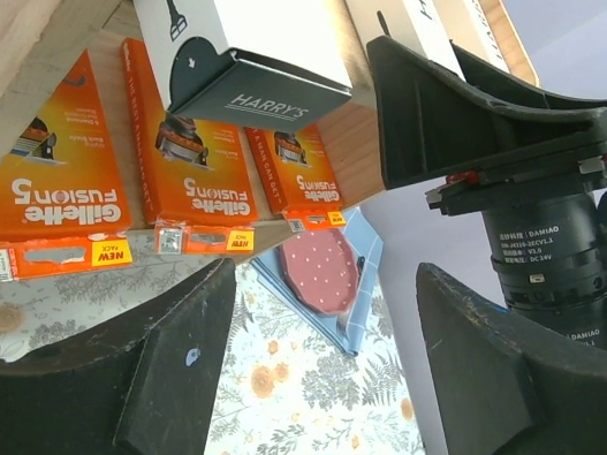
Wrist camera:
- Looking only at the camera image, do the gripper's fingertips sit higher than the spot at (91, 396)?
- Yes.
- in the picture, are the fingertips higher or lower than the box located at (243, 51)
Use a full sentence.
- In the picture, the fingertips appear lower than the box located at (243, 51).
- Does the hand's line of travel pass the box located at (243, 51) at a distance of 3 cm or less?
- No
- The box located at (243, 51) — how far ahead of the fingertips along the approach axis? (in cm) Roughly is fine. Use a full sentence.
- The forward offset of the box located at (243, 51) from the gripper's fingertips along the gripper's pointing direction is 2 cm.
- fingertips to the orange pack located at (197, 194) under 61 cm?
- Yes
